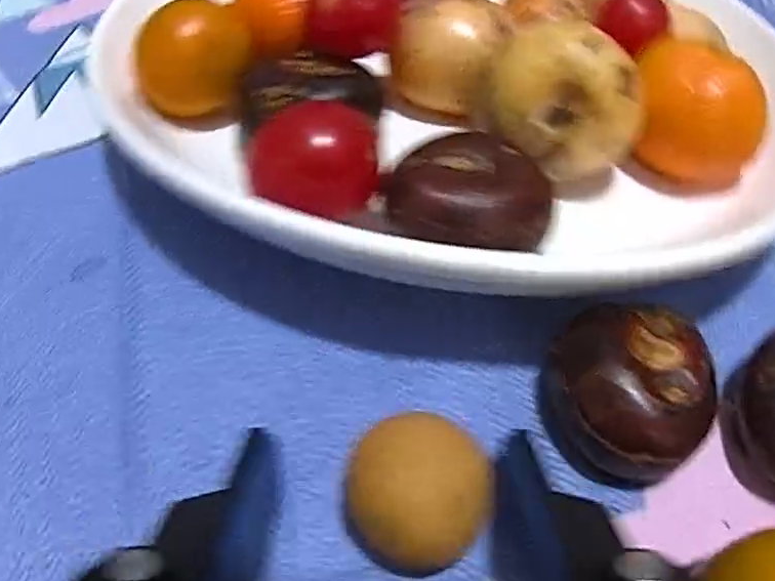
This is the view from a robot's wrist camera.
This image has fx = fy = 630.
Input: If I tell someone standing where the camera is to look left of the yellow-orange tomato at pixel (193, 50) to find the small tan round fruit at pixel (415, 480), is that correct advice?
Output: no
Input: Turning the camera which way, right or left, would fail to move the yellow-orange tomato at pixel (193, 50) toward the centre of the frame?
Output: right
